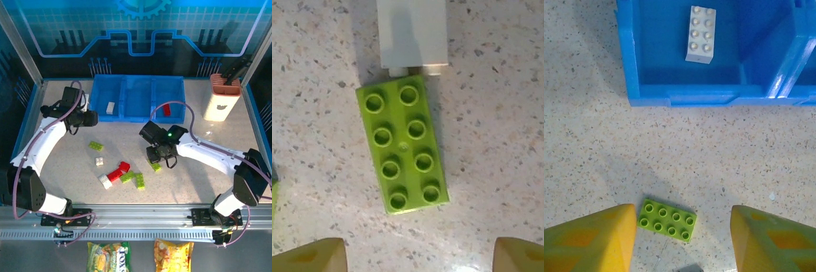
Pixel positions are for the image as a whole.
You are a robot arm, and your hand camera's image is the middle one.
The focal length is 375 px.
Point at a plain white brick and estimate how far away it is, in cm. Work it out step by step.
Pixel: (411, 24)
Edges: (378, 28), (447, 24)
Apparent size = √((447 − 378)² + (28 − 24)²) = 69 px
Actual size ≈ 3.1 cm
Depth = focal length × actual size / apparent size = 375 × 3.1 / 69 = 16.8 cm
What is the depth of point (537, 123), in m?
0.194
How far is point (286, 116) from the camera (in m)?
0.194
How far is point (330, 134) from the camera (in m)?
0.195
